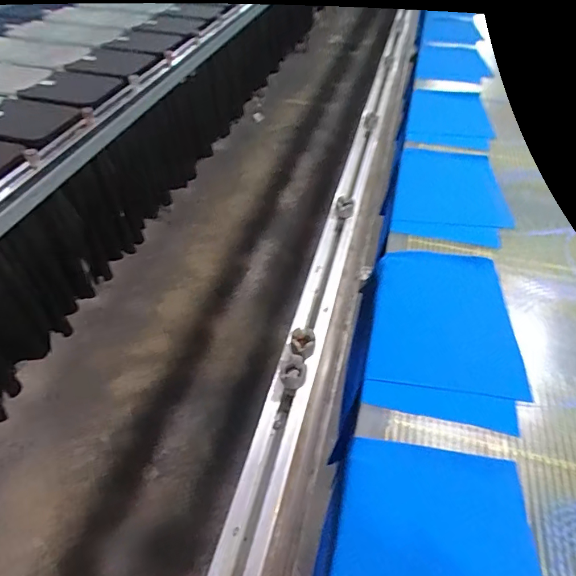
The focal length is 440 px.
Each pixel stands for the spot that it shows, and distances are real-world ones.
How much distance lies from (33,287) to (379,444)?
45.61 inches

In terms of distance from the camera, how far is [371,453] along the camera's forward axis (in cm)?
55.9

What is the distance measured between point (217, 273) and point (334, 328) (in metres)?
1.174

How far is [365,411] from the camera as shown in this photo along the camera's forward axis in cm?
59.7

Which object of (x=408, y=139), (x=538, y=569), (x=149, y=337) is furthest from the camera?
(x=149, y=337)

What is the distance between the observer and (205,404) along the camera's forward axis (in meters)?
1.431

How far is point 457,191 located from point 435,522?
2.150 feet

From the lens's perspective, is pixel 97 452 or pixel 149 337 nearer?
pixel 97 452

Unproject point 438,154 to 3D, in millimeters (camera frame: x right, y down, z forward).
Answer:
(348, -309, 1023)

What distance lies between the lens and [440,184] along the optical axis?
93.1 centimetres

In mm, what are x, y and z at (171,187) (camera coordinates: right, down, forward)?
(-431, -372, 1636)

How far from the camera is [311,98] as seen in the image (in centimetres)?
245.2

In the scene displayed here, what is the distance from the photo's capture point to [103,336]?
5.735 feet

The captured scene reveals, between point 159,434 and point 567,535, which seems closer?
point 567,535

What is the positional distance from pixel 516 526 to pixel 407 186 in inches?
24.67

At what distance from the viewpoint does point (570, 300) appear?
29.06 inches

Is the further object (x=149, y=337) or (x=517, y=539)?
(x=149, y=337)

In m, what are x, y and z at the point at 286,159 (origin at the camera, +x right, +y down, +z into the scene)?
(-0.008, -0.687, 2.368)

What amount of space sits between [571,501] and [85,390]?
1452mm

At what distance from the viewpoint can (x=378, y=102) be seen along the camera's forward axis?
1.150 metres

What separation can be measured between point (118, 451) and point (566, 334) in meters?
1.216

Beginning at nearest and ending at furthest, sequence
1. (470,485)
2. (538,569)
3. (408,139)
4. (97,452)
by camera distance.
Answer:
(538,569), (470,485), (408,139), (97,452)

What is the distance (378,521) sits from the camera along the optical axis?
519mm
